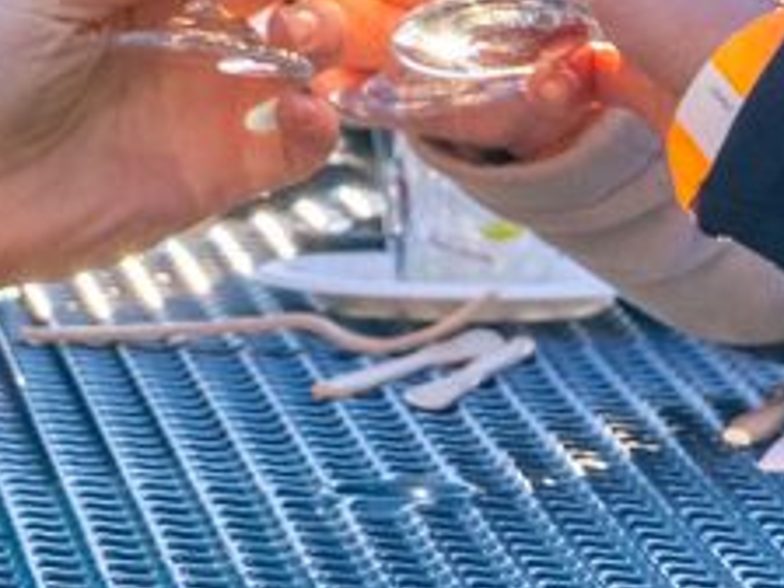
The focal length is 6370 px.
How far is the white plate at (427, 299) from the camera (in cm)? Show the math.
Opposite edges: (255, 279), (611, 295)
Physical size ≈ 11.0 cm
Size in the image = √((611 − 255)² + (295 − 279)²) = 356 px
Depth = focal length × physical size / size in the image = 6370 × 11.0 / 356 = 196.8 cm
